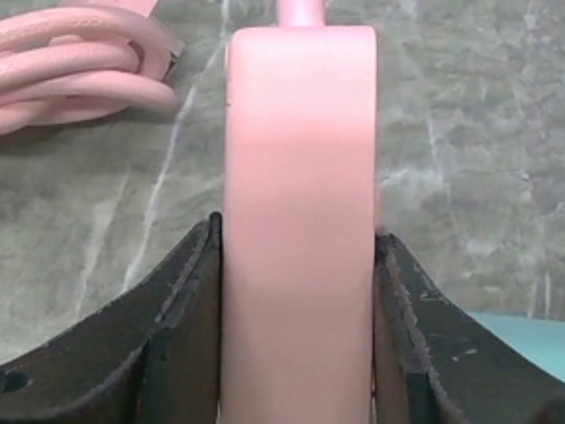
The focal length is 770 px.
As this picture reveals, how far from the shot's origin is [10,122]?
0.701 feet

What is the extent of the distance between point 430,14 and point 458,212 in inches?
3.27

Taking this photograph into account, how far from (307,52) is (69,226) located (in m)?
0.122

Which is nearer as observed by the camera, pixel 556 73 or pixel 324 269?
pixel 324 269

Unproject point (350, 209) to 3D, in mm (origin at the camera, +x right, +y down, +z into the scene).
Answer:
(12, -1, 134)

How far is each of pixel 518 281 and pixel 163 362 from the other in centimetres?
19.5

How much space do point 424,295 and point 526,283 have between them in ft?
0.540

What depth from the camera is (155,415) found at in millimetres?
71

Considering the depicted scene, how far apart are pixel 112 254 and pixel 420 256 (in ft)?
0.322

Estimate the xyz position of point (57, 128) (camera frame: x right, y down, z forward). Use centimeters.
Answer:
(-6.9, -2.6, 24.1)

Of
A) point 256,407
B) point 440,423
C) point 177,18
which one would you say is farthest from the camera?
point 177,18

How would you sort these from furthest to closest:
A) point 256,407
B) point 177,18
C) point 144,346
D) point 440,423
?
point 177,18, point 256,407, point 144,346, point 440,423

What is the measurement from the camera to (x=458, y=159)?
10.68 inches

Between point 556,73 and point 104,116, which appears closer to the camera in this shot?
point 104,116

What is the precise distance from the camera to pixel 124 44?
0.730 feet

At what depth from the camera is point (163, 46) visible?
9.15 inches

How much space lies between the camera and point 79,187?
236mm

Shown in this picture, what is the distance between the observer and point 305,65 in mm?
134

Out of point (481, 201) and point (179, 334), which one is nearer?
point (179, 334)

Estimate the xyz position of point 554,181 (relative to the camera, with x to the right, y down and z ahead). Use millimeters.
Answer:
(100, -11, 277)

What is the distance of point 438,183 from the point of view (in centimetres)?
26.6

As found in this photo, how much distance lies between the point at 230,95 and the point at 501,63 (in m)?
0.186

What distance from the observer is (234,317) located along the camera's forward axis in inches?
4.75
